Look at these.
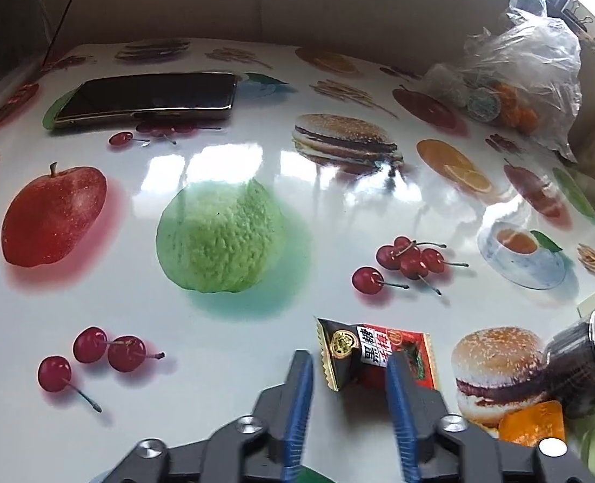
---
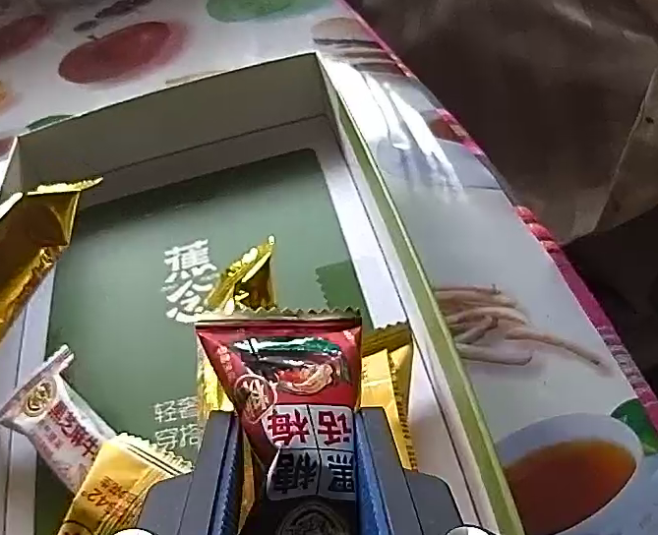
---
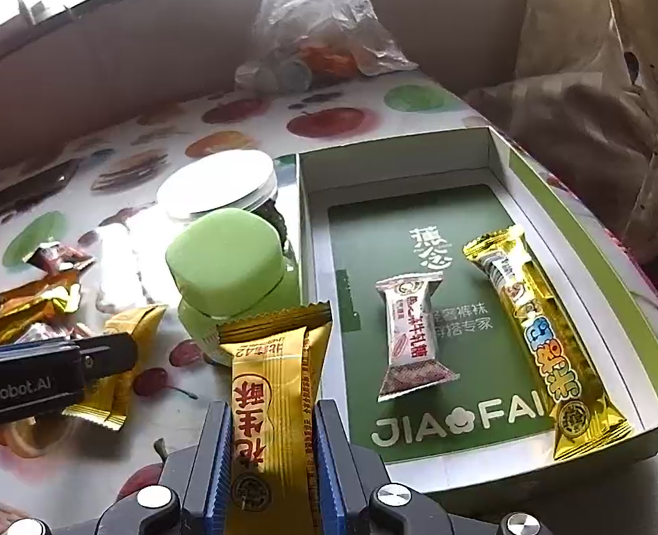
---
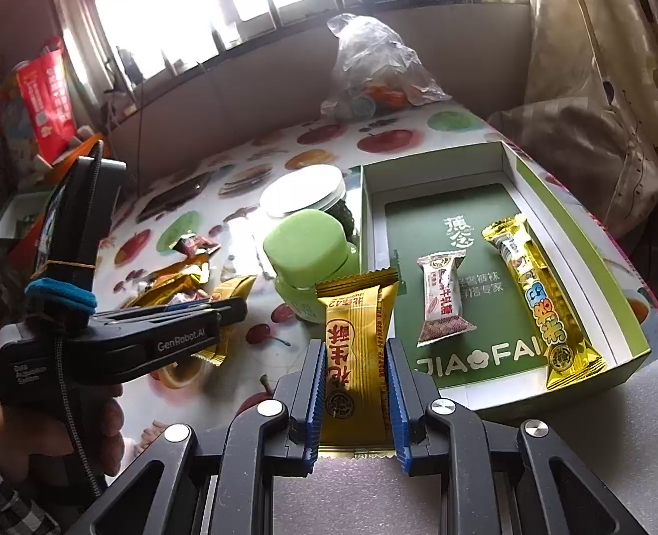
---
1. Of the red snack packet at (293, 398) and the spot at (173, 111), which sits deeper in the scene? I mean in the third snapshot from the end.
spot at (173, 111)
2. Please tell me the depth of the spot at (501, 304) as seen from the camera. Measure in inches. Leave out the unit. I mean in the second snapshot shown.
7.9
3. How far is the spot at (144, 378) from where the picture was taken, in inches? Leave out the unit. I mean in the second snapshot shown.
7.6
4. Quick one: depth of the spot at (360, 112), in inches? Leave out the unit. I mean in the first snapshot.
11.7
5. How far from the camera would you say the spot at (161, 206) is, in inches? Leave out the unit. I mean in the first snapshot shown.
7.3
